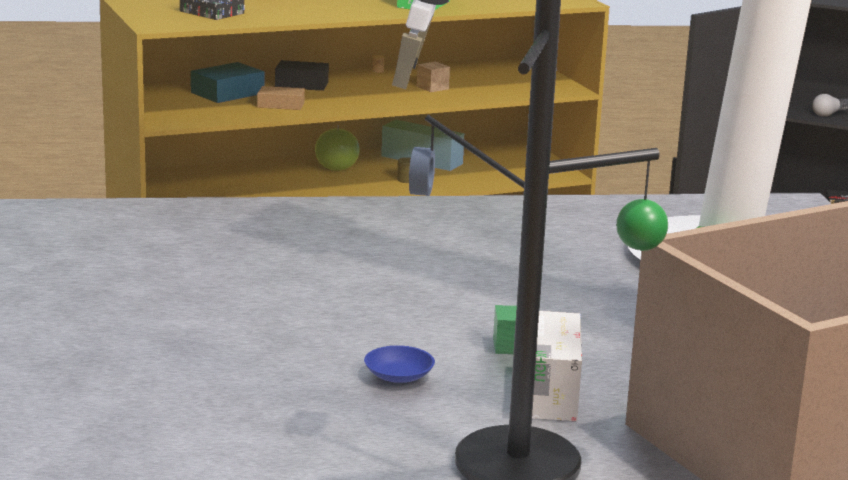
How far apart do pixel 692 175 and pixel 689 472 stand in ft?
5.740

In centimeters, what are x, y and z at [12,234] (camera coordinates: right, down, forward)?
(-56.9, -0.8, 224.6)

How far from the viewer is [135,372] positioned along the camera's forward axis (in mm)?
1860

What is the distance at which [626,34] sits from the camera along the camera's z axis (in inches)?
246.25

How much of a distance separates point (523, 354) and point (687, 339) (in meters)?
0.173

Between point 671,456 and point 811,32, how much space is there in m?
2.056

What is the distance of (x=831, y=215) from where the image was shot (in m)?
1.816

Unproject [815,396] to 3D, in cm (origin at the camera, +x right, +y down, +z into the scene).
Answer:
(36.9, 14.8, 153.1)

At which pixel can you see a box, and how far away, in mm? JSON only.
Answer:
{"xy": [558, 367], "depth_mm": 1765}

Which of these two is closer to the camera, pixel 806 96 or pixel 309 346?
pixel 309 346

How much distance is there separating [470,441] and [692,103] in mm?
1745

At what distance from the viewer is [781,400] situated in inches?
60.92

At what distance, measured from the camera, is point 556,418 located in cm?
178.7

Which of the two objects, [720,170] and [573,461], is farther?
[720,170]

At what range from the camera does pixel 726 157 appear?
189.5cm

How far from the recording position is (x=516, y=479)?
1.635 m

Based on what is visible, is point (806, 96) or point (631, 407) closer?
point (631, 407)

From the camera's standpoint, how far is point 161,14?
9.041 ft

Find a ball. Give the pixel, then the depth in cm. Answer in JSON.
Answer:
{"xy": [642, 224], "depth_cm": 161.3}
